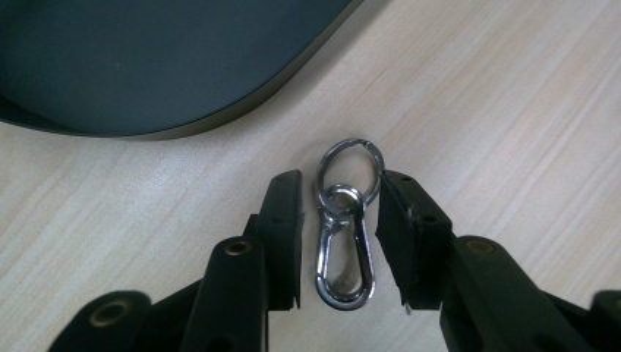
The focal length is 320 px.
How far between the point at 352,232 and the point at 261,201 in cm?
3.9

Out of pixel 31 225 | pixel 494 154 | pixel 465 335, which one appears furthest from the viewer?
pixel 494 154

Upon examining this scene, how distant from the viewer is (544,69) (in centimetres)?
13.7

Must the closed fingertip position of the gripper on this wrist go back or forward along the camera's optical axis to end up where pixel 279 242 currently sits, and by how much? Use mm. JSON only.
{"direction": "back", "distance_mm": 41}

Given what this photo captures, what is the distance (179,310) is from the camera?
63mm

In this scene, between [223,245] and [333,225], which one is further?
[333,225]

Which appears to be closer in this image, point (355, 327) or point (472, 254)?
point (472, 254)

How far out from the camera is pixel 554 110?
0.454 ft

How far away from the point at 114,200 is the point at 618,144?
21.4 centimetres

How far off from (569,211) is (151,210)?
17.7 cm

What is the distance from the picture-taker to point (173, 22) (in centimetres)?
11.7

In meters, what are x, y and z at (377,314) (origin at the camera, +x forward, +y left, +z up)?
(0.132, -0.028, -0.058)

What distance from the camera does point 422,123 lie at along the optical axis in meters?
0.131

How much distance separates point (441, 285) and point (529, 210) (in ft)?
0.296

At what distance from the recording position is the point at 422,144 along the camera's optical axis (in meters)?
0.131

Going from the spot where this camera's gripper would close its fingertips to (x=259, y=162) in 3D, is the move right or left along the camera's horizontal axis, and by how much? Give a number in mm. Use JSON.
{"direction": "left", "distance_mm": 29}

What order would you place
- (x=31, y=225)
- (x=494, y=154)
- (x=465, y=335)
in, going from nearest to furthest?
(x=465, y=335) → (x=31, y=225) → (x=494, y=154)

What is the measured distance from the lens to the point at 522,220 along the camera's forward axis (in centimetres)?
13.9

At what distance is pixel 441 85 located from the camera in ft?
0.430

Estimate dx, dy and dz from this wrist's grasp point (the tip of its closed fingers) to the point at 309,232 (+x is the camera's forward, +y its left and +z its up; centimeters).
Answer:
(1.3, 1.0, -1.5)

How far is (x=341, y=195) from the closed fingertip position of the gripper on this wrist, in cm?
1.3

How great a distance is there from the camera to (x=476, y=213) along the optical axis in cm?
13.6

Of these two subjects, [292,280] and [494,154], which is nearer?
[292,280]

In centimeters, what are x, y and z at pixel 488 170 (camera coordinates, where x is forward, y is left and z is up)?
(13.6, -7.6, 0.2)

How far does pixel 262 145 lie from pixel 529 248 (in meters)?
0.124

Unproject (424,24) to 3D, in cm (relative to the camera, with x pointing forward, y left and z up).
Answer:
(12.9, -4.6, 6.2)

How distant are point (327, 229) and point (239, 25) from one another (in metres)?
0.085
